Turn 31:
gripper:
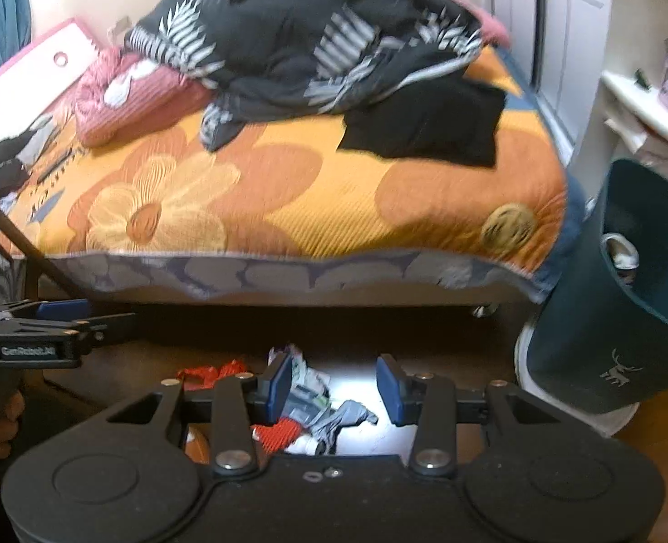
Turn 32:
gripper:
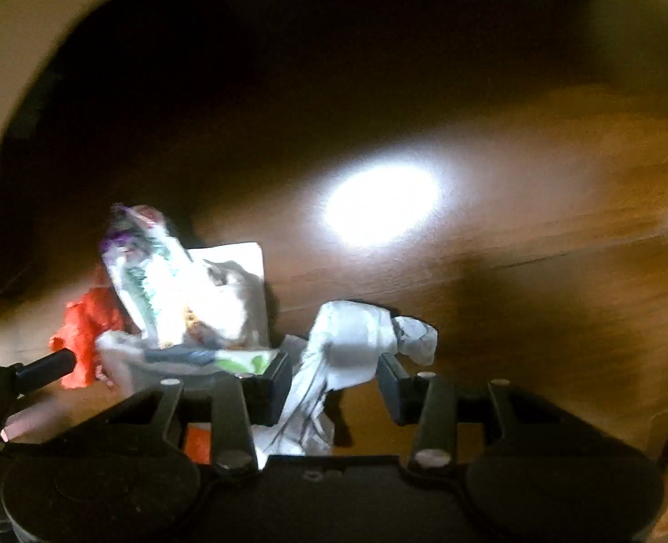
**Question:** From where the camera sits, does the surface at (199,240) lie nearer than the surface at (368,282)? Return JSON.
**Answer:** {"answer": false}

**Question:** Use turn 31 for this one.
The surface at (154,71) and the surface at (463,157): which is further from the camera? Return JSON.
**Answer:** {"answer": "surface at (154,71)"}

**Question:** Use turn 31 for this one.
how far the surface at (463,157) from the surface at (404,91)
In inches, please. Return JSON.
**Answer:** {"answer_in": 5.8}

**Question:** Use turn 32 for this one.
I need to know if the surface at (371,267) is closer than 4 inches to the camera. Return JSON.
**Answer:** {"answer": false}

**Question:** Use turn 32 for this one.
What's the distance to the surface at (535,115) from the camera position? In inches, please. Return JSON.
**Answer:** {"answer_in": 6.1}

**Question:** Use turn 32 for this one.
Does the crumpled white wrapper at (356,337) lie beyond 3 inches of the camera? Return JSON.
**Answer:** {"answer": true}

